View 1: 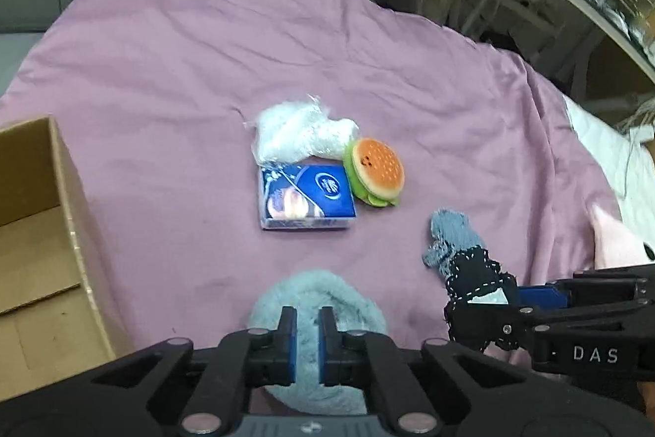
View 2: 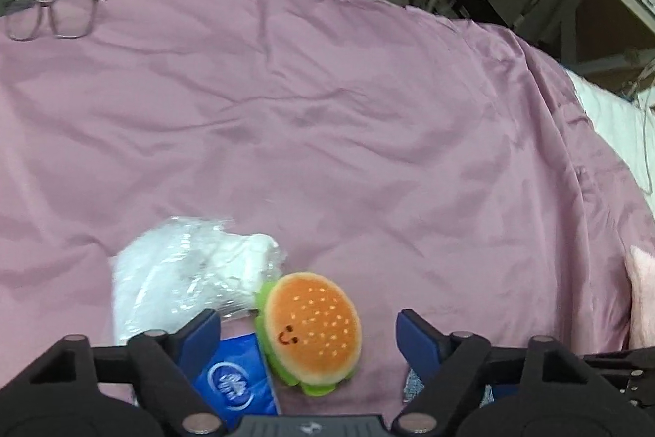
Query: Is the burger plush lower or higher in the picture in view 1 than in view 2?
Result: higher
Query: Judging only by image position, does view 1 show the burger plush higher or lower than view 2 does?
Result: higher
